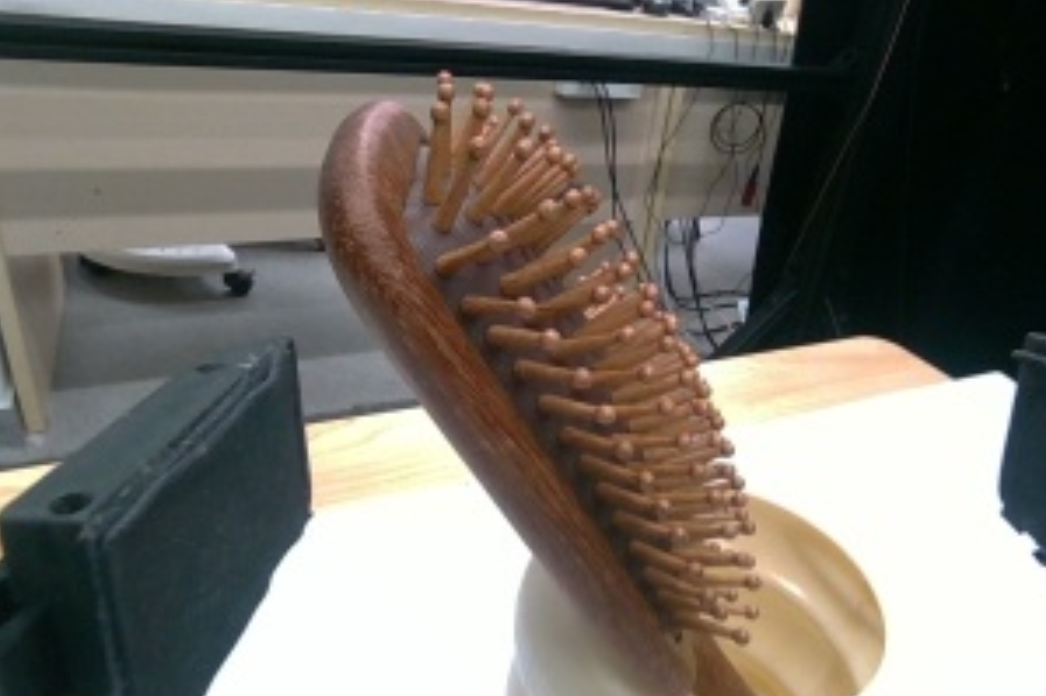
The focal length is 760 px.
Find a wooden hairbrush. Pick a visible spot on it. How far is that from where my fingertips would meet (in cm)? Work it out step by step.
Where the fingertips would meet: pixel (636, 372), depth ≈ 11.4 cm
Wooden hairbrush: pixel (547, 361), depth ≈ 11.6 cm
Forward = object depth - fingertip depth = 11.6 - 11.4 = 0.2 cm
Right of the fingertips ≈ -1.3 cm
Down from the fingertips ≈ -0.1 cm
Total distance = sqrt(forward^2 + right^2 + down^2) = sqrt(0.2^2 + (-1.3)^2 + (-0.1)^2) = 1.3 cm
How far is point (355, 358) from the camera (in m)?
1.577
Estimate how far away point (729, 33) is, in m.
1.489
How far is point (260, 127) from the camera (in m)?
1.220
